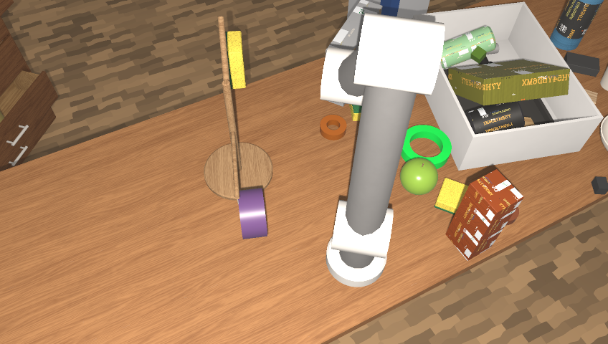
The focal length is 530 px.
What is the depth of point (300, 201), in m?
1.159
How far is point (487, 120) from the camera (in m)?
1.159
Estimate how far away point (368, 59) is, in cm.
64.7
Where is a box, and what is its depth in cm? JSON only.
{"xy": [509, 82], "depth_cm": 112.7}
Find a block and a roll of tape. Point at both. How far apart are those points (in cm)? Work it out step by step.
Block: at (478, 54), depth ≈ 128.8 cm
Roll of tape: at (333, 132), depth ≈ 124.7 cm
Difference in the image plane ≈ 40.2 cm
Depth difference = 128.8 − 124.7 = 4.1 cm
Total distance = √(difference in the image plane² + depth difference²) = √(40.2² + 4.1²) = 40.4 cm
